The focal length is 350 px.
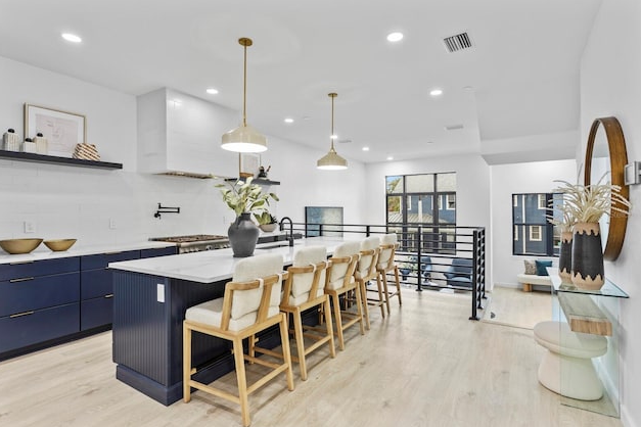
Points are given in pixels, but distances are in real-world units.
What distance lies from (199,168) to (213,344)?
2.64 metres

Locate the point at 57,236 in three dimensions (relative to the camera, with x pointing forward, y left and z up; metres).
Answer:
(3.70, 2.80, -0.25)

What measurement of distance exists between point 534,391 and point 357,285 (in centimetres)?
168

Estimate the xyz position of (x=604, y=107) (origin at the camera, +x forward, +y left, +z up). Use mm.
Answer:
(2459, -2018, 751)

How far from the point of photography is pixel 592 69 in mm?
2817

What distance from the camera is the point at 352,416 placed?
2137mm

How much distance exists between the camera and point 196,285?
248 centimetres

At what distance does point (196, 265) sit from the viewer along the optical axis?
8.23 feet

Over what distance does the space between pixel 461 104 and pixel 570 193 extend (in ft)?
9.07

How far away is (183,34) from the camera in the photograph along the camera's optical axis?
9.46ft

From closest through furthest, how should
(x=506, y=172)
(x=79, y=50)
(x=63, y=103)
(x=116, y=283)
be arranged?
(x=116, y=283), (x=79, y=50), (x=63, y=103), (x=506, y=172)

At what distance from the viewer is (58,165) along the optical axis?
372 cm

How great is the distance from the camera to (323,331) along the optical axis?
11.4 feet

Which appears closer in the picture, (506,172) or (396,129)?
(396,129)

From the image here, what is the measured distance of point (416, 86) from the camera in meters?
4.00

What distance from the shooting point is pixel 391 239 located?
424 cm

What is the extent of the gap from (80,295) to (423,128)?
537 cm

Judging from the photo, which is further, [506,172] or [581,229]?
[506,172]

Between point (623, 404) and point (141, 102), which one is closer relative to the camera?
point (623, 404)

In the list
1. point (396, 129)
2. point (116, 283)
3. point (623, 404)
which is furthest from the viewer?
point (396, 129)

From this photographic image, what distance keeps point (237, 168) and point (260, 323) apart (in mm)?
3349

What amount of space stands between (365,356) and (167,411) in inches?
62.4

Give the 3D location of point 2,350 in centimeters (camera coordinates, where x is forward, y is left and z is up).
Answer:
(292, 268, -116)
